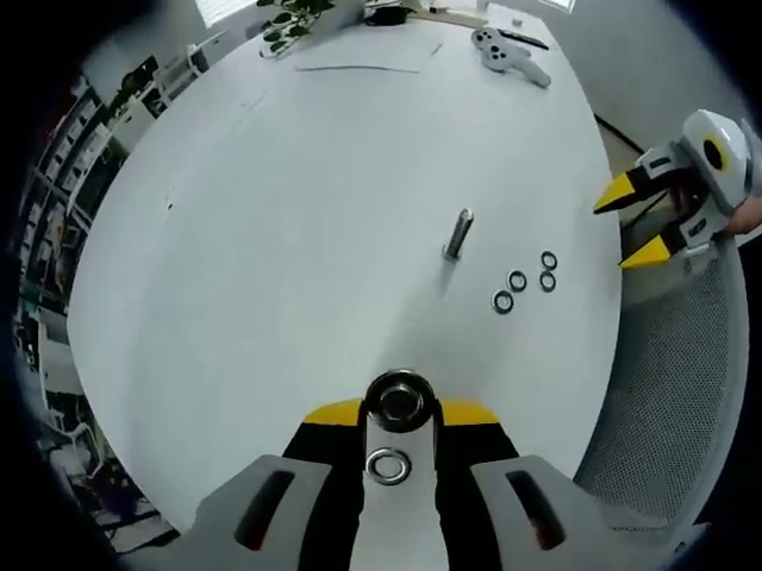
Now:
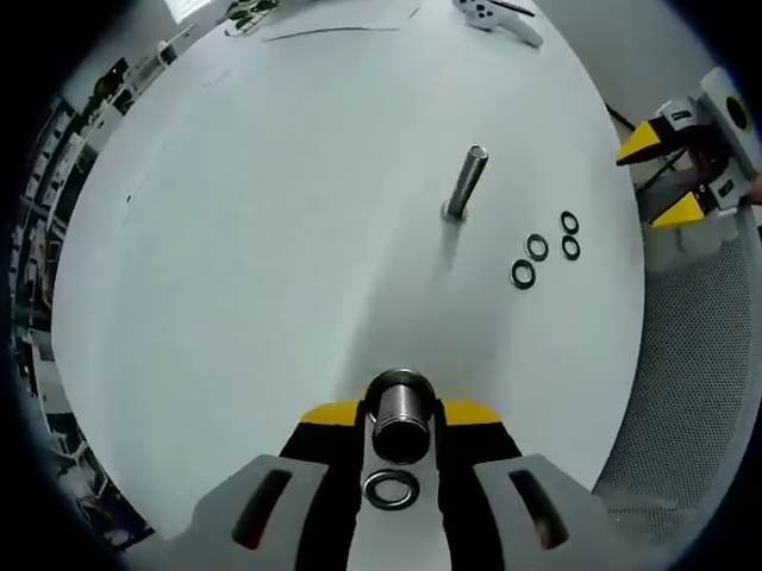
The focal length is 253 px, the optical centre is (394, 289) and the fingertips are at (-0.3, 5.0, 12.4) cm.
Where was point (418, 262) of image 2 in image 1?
[420, 289]
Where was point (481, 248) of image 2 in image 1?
[470, 280]
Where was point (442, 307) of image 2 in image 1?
[436, 325]
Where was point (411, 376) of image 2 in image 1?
[410, 376]
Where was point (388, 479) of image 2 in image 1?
[387, 456]
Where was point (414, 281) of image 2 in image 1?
[417, 304]
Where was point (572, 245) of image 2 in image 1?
[549, 279]
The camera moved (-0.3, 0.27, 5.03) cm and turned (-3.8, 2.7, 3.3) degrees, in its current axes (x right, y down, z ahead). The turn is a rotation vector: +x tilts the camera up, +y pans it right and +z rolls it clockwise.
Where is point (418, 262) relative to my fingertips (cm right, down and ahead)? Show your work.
Same point in image 1: (420, 289)
Lens distortion: small
Without the rotation = (420, 289) rotated by (3.8, -2.7, -3.3) degrees = (408, 271)
Disparity in x = 408 − 418 = -10 px
Pixels from centre = 408 − 394 = 14 px
Depth = (focal length × move right − pixels from centre × move ahead) ÷ disparity = (253 × (-0.3) − 14 × 5.03) ÷ (-10) = (-75.9 − 70.42) ÷ (-10) = -146.32 ÷ (-10) = 14.6 cm
Right of the camera = (x − centre x) × depth ÷ focal length = (418 − 394) × 14.6 ÷ 253 = 1.4 cm
Down from the camera = (y − centre y) × depth ÷ focal length = (262 − 289) × 14.6 ÷ 253 = -1.6 cm
From the fingertips = (right, down, depth) − fingertips = (1.4, -1.6, 14.6) − (-0.3, 5.0, 12.4) = (1.7, -6.6, 2.2) cm
Between the fingers? no
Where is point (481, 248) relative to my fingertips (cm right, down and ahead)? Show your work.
Same point in image 1: (470, 280)
Lens distortion: small
Without the rotation = (470, 280) rotated by (3.8, -2.7, -3.3) degrees = (456, 259)
Disparity in x = 456 − 481 = -25 px
Pixels from centre = 456 − 394 = 62 px
Depth = (focal length × move right − pixels from centre × move ahead) ÷ disparity = (253 × (-0.3) − 62 × 5.03) ÷ (-25) = (-75.9 − 311.86) ÷ (-25) = -387.76 ÷ (-25) = 15.5 cm
Right of the camera ≈ 5.6 cm
Down from the camera ≈ -2.7 cm
From the fingertips = (right, down, depth) − fingertips = (5.6, -2.7, 15.5) − (-0.3, 5.0, 12.4) = (5.9, -7.7, 3.1) cm
Between the fingers? no
